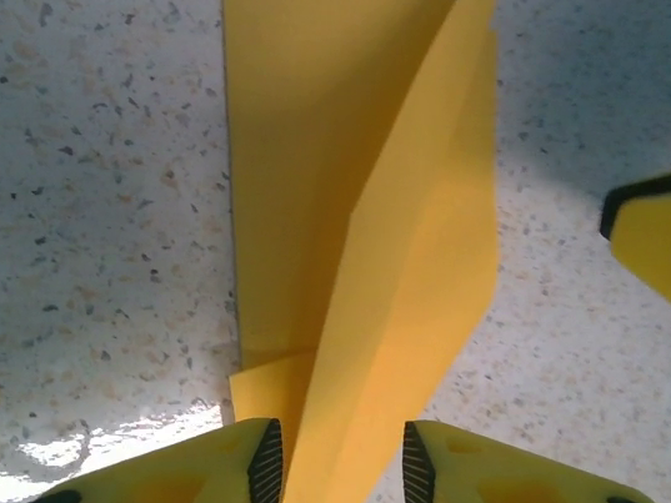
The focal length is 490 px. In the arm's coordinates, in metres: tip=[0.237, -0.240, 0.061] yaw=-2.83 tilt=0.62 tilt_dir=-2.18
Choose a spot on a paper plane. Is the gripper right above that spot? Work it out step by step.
Paper plane: at (361, 215)
Spot straight below the gripper: (255, 367)
Gap right in the image ≈ 0.031 m
Gap up in the image ≈ 0.043 m
Image right, in the arm's axes = (cos(yaw), sin(yaw)) = (cos(-2.83), sin(-2.83)) = (-0.952, -0.307)
Image up, in the arm's axes = (-sin(yaw), cos(yaw)) = (0.307, -0.952)
Move = gap right × image right + gap up × image up = 0.031 × (-0.952, -0.307) + 0.043 × (0.307, -0.952) = (-0.016, -0.050) m
Goal = tip + move = (0.237, -0.240) + (-0.016, -0.050) = (0.221, -0.290) m
Distance to move = √((-0.016)² + (-0.050)²) = 0.052 m
Lined up (within 0.02 m)? 0.052 ≥ 0.02, so no
